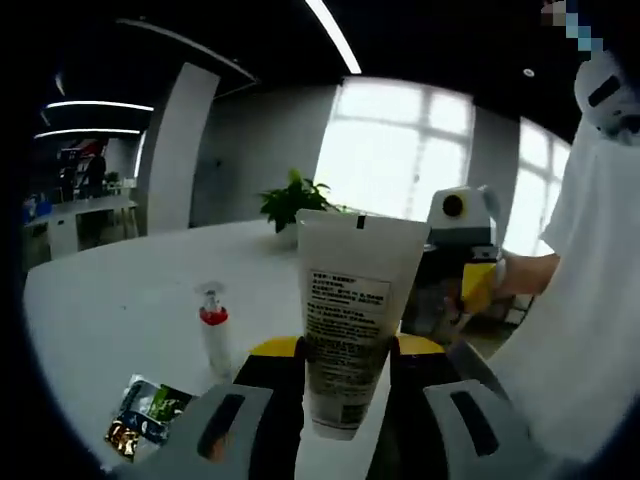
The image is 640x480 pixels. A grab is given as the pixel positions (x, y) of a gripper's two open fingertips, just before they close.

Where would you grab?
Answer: [[189, 306], [233, 304]]

